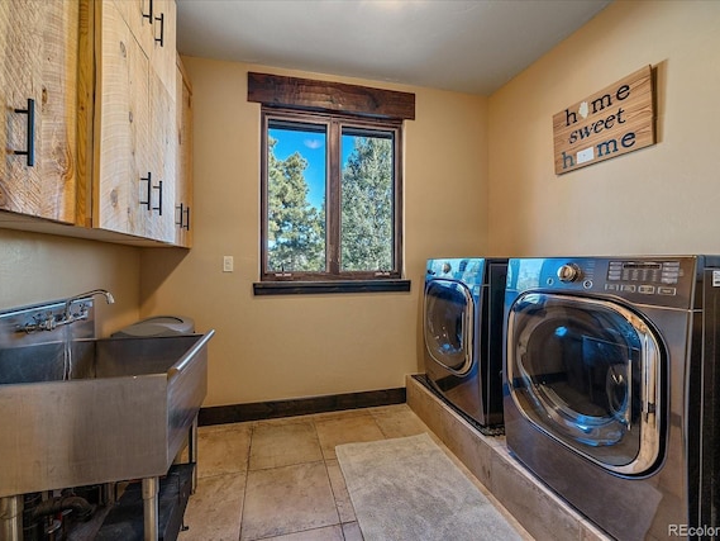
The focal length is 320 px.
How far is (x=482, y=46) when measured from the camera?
2.21 meters

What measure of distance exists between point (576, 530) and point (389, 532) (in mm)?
710

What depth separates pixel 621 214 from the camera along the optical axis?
1.87 metres

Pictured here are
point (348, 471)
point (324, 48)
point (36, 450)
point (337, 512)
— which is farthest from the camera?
point (324, 48)

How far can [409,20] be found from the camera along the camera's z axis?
6.38 feet

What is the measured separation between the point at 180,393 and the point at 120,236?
68 cm

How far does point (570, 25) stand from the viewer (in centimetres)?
205

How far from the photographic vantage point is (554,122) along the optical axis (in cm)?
225

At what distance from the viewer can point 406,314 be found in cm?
269

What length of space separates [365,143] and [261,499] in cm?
251

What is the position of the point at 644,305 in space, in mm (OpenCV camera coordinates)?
(865, 108, 1027)

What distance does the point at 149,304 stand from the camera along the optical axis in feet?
7.07

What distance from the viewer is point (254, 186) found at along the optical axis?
7.66 feet

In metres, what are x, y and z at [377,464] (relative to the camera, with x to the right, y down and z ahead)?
(0.09, 1.11, 1.86)

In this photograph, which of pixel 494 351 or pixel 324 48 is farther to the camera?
pixel 324 48

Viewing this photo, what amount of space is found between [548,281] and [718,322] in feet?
1.58

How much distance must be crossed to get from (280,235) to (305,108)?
3.22 ft

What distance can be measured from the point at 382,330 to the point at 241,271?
3.93ft

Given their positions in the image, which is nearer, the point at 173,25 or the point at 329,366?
the point at 173,25

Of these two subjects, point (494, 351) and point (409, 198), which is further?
point (409, 198)

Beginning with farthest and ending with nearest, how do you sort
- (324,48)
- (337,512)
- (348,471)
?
1. (324,48)
2. (348,471)
3. (337,512)

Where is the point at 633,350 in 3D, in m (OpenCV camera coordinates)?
(0.86, 0.25, 1.06)

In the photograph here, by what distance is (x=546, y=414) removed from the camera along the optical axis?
138 centimetres
